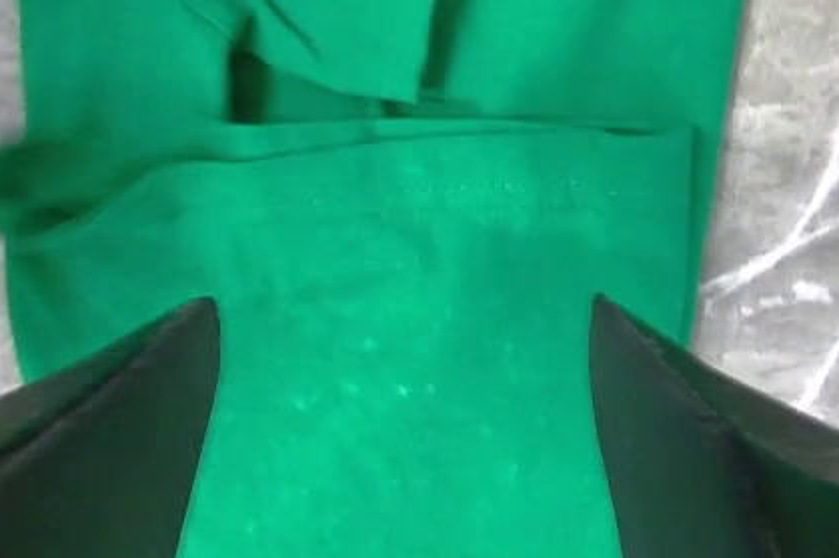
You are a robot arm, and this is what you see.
The camera sees the fabric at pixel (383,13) at a depth of two hundred eight millimetres.
I need to move sideways to line up with the fabric, and the move is seven millimetres to the left.
